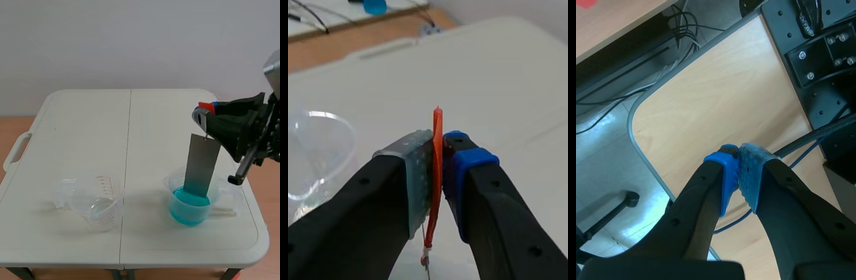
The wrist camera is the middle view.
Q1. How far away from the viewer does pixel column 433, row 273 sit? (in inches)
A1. ~11.9 in

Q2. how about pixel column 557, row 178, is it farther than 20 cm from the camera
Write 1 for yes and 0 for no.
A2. 1

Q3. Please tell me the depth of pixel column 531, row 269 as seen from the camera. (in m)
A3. ~0.059 m

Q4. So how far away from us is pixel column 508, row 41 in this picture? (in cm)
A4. ~56.7 cm

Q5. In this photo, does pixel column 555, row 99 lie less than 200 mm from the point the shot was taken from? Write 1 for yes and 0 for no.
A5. 0

